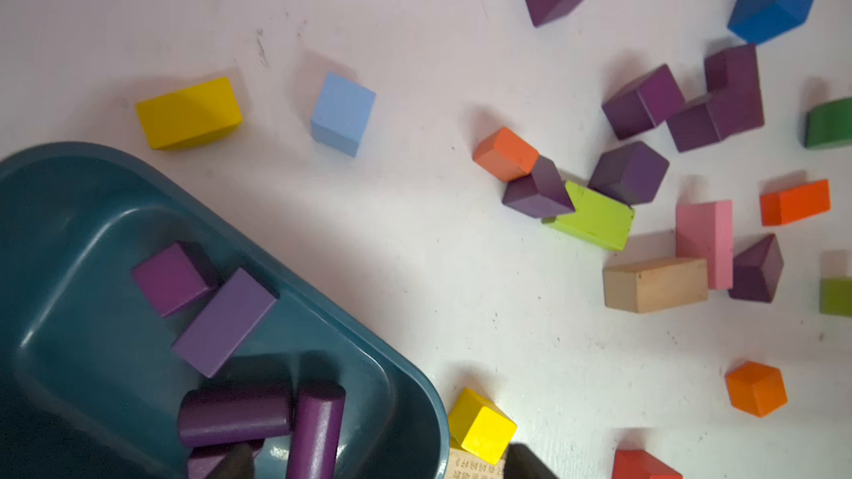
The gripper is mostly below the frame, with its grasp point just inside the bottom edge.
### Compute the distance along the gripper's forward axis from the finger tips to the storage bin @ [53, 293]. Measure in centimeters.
Only counting the approach direction, the storage bin @ [53, 293] is forward of the fingertip plane by 10.5 centimeters.

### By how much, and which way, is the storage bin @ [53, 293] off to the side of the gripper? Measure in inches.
Measured sideways from the fingers, the position of the storage bin @ [53, 293] is 7.4 inches left.

